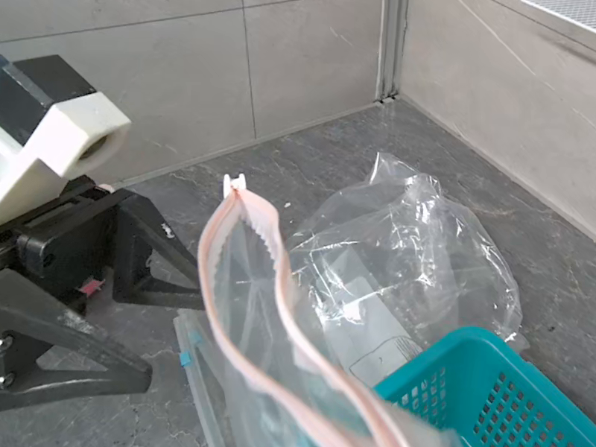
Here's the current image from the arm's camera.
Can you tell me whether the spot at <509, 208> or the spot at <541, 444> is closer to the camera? spot at <541, 444>
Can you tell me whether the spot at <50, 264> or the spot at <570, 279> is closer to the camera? spot at <50, 264>
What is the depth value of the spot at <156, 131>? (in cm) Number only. 84.1
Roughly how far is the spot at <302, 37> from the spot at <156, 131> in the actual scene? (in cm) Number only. 26.8
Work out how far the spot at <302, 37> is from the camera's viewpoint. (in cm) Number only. 86.2
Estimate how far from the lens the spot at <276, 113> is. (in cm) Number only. 91.8
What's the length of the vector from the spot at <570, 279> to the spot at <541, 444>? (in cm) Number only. 27.0
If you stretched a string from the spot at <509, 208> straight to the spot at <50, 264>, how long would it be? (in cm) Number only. 58.4
